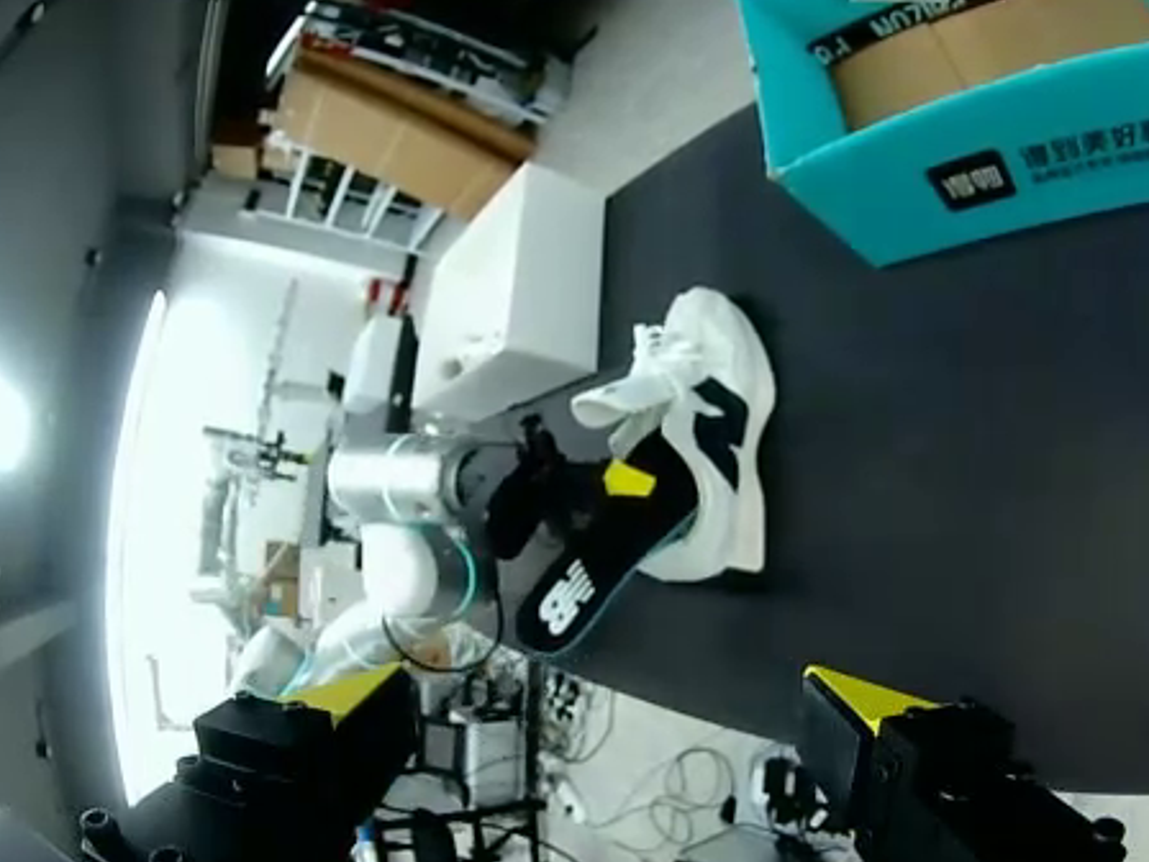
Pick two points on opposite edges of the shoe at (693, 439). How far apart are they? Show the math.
True span ~ 25.3 cm
Endpoints: (645, 325), (750, 571)
Apparent span = sqrt((750 - 645)**2 + (571 - 325)**2) = 267 px
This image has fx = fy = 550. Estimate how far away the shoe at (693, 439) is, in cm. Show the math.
Depth = focal length * true span / apparent span = 550 * 25.3 / 267 = 52.1 cm
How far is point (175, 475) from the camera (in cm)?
369.1
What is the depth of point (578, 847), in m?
1.78
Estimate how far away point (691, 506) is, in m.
0.45
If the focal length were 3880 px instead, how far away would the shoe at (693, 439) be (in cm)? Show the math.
Depth = focal length * true span / apparent span = 3880 * 25.3 / 267 = 367.7 cm
